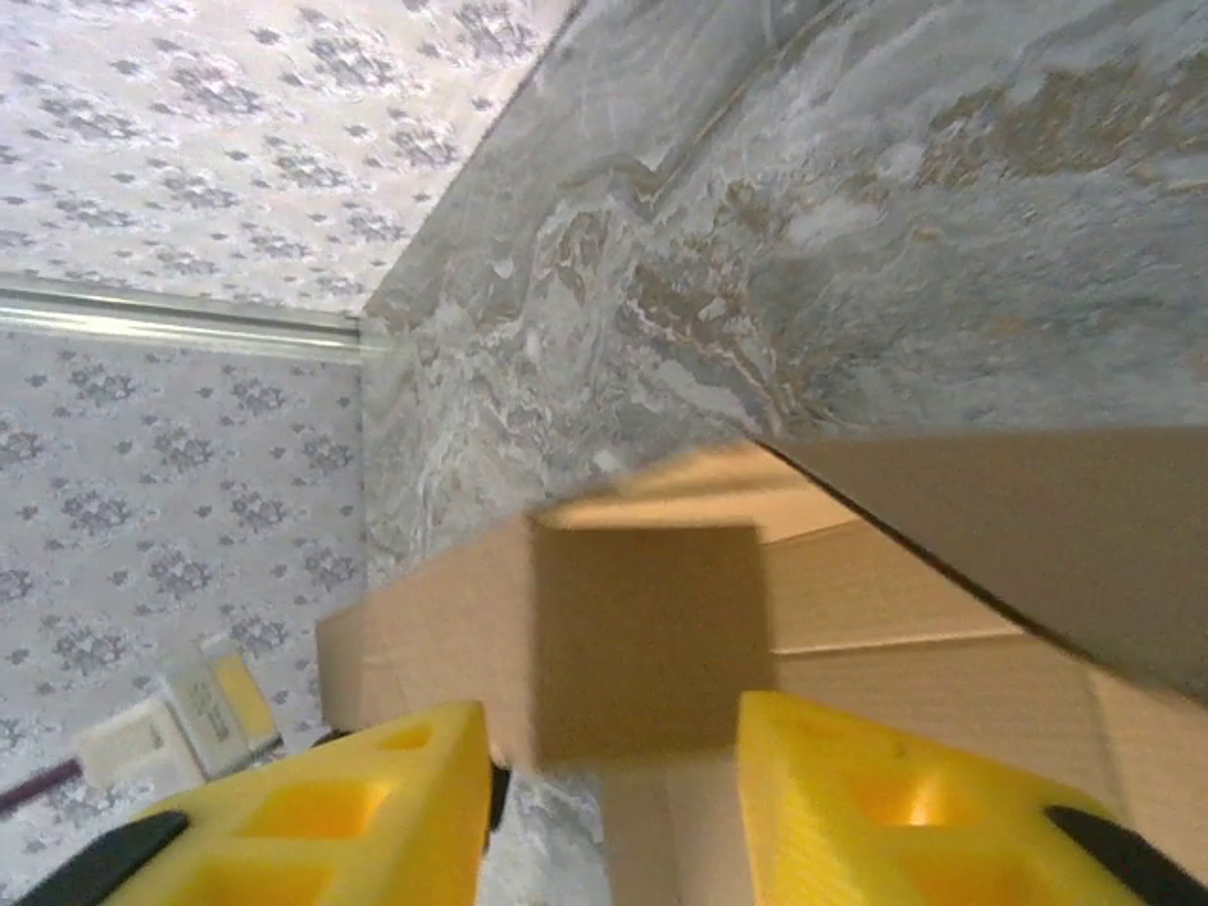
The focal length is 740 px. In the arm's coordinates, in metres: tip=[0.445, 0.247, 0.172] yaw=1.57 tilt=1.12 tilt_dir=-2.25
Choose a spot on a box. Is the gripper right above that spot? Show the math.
Box: at (642, 644)
Where the gripper would land: (1157, 648)
Offset right in the picture ≈ -0.011 m
Offset up in the picture ≈ 0.009 m
Picture right, in the arm's axes = (cos(yaw), sin(yaw)) = (cos(1.57), sin(1.57)) = (0.001, 1.000)
Picture up, in the arm's axes = (-sin(yaw), cos(yaw)) = (-1.000, 0.001)
Move = offset right × picture right + offset up × picture up = -0.011 × (0.001, 1.000) + 0.009 × (-1.000, 0.001) = (-0.009, -0.011) m
New position = tip + move = (0.445, 0.247) + (-0.009, -0.011) = (0.436, 0.236) m
Distance to move = √((-0.009)² + (-0.011)²) = 0.014 m
Lined up (within 0.02 m)? 0.014 < 0.02, so yes
